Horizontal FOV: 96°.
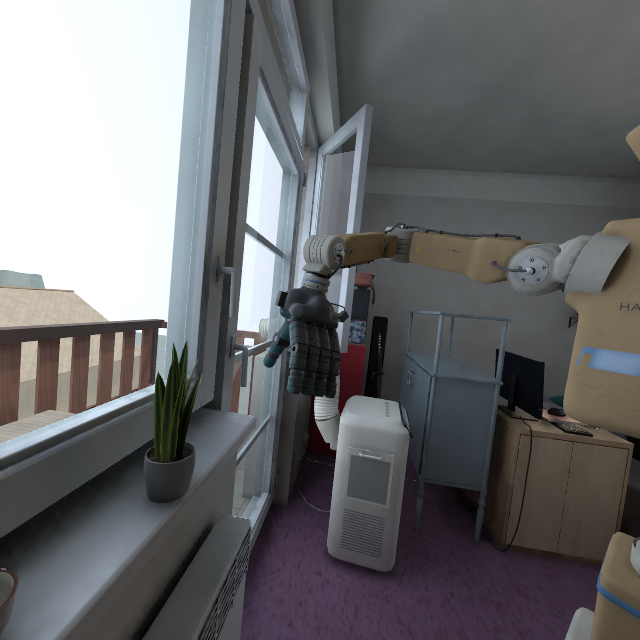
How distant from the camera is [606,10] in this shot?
56.92 inches

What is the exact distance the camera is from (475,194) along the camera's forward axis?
3.138m

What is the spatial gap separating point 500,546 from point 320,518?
3.449 ft

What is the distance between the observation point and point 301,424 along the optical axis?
6.896 feet

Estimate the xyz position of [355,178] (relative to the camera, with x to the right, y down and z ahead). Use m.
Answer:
(0.225, -0.897, 1.816)

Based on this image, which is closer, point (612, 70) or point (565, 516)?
point (565, 516)

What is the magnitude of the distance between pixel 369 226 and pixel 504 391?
2141mm

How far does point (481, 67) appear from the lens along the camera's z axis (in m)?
1.842

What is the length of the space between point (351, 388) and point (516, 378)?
118.1 cm

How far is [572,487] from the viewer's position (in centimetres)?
158.5

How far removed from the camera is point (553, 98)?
203.2cm

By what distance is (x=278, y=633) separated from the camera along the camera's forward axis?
112.2 centimetres

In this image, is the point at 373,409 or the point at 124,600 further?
the point at 373,409

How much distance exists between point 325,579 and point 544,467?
131.4 cm

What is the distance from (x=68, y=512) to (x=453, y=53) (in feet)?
8.620

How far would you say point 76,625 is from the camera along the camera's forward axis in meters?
0.279

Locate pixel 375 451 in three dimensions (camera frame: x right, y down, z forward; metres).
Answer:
(0.268, 0.635, 1.383)

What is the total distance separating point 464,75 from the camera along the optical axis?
6.284 feet

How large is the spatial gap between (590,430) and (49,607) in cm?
235.7

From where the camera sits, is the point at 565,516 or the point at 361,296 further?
the point at 361,296

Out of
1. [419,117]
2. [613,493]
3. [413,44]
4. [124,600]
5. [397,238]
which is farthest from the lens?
[419,117]

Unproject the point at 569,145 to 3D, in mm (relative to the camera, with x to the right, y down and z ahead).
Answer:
(2205, -1542, 2532)

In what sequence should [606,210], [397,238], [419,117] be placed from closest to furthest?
[397,238], [419,117], [606,210]
